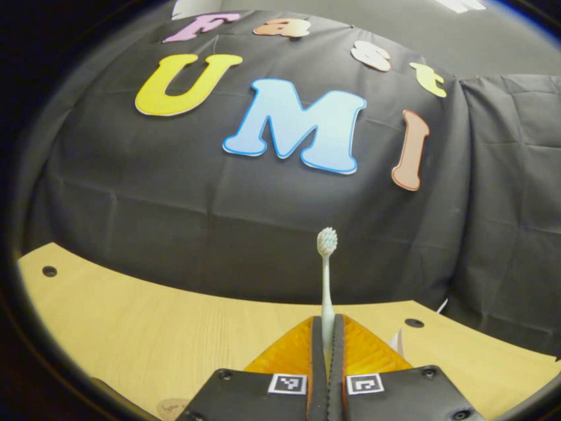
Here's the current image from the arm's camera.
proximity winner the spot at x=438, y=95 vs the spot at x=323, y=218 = spot at x=323, y=218
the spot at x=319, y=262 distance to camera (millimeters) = 597
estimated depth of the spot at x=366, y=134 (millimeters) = 632
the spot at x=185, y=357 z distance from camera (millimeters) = 221
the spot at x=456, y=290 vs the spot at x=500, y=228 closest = spot at x=500, y=228
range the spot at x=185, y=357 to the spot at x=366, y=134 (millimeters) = 807
